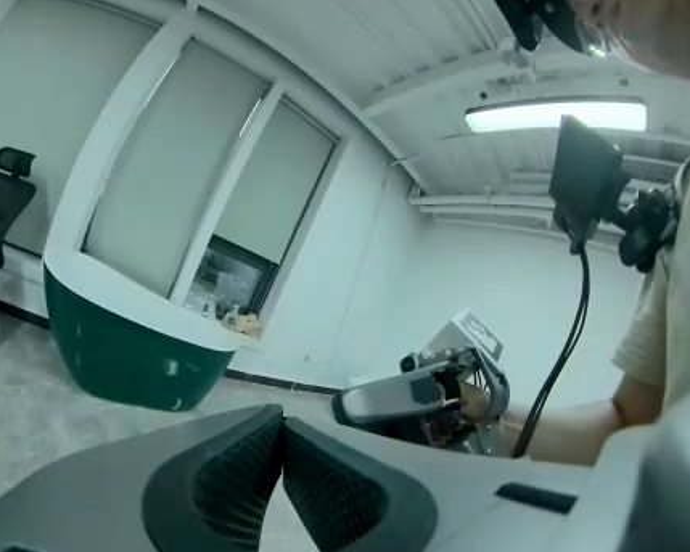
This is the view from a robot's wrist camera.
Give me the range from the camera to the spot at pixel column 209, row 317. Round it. 1.9 meters or so.
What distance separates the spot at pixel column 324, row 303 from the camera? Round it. Approximately 2.5 meters.
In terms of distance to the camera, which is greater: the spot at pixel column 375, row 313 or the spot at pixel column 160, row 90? The spot at pixel column 375, row 313 is deeper.
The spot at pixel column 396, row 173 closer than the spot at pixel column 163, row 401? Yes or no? no
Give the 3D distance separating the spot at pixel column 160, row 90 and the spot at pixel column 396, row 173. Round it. Close to 2.5 meters.
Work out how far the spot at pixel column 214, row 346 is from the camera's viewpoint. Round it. 1.2 meters or so.
